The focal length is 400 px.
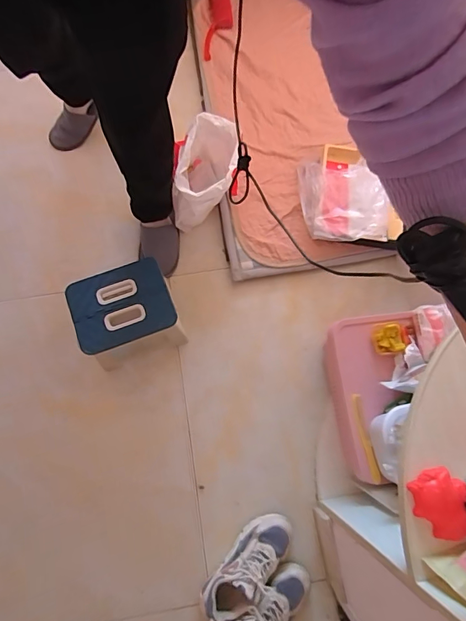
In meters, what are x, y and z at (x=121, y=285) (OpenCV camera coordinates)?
(-0.265, -0.058, 0.944)

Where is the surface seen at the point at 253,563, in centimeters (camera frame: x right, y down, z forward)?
(4.6, 56.7, 89.8)

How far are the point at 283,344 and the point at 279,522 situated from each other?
0.439 metres

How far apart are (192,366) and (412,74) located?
953 mm

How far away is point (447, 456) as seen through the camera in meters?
0.526

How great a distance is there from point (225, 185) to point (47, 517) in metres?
0.990

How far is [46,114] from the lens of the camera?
1357 mm

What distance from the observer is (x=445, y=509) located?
1.591ft

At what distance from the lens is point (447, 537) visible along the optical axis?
484 millimetres

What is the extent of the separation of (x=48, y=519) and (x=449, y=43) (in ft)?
4.069

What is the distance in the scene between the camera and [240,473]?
1010mm

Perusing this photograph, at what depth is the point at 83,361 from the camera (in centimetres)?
108.5

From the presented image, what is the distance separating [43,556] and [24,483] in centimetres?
19.0

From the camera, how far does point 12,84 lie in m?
1.335

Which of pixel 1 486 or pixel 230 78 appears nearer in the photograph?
pixel 1 486

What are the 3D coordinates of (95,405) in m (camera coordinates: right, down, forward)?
(-0.356, 0.245, 1.032)

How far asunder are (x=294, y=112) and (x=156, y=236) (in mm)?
626

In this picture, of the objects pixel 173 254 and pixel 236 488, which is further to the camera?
pixel 173 254

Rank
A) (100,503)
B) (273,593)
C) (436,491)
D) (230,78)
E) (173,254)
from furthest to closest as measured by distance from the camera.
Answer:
1. (230,78)
2. (173,254)
3. (100,503)
4. (273,593)
5. (436,491)

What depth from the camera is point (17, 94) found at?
1.337 metres

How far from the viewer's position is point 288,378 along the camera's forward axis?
108.6 centimetres

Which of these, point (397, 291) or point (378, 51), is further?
point (397, 291)

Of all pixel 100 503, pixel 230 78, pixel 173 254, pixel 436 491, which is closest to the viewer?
pixel 436 491
